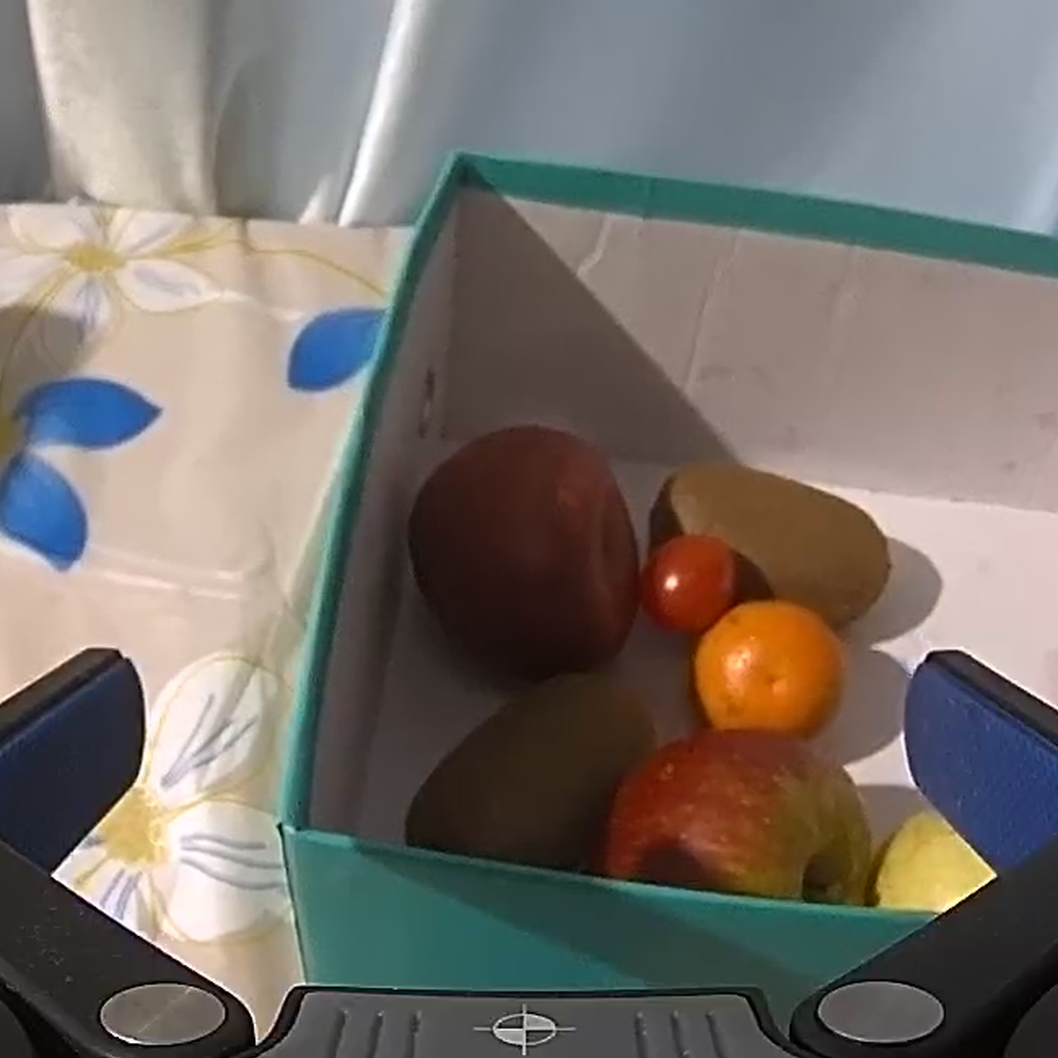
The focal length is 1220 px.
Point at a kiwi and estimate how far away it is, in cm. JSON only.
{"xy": [786, 539], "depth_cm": 32.9}
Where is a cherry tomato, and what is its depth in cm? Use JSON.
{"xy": [689, 583], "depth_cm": 30.9}
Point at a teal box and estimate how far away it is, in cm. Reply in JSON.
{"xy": [357, 502], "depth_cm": 23.8}
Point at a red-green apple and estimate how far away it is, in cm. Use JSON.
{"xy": [738, 816], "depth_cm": 22.3}
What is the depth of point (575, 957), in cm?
19.0
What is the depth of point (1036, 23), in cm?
45.3
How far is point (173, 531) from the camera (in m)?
0.354
